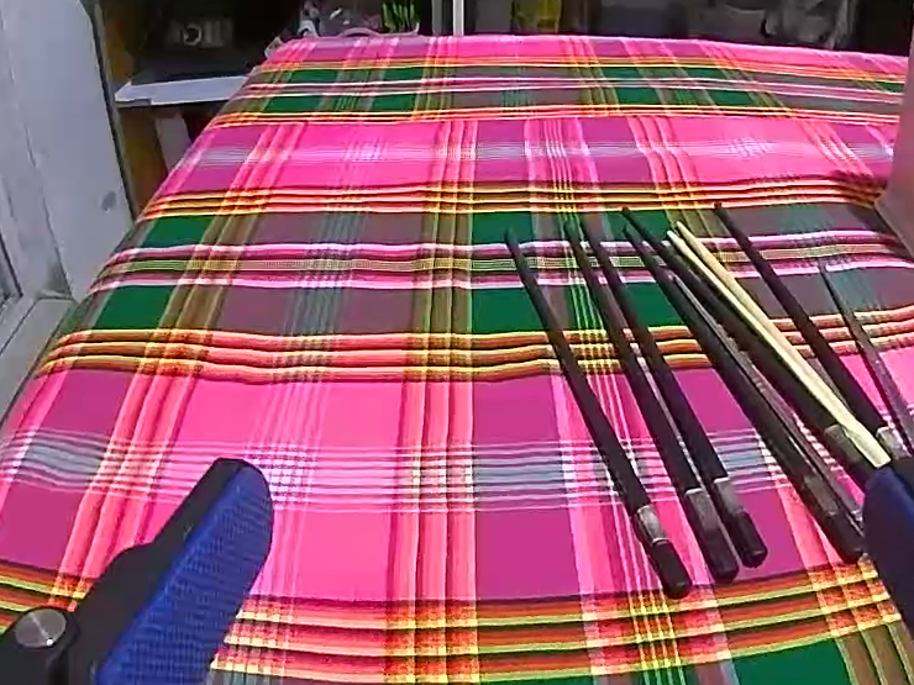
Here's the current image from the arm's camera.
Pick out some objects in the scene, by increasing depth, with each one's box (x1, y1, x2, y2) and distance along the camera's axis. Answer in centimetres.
1. black chopstick: [566, 227, 739, 581], 26.0 cm
2. black chopstick: [581, 223, 767, 567], 26.3 cm
3. black chopstick: [505, 235, 690, 597], 27.5 cm
4. black chopstick: [623, 214, 865, 563], 29.9 cm
5. black chopstick: [655, 242, 874, 492], 30.8 cm

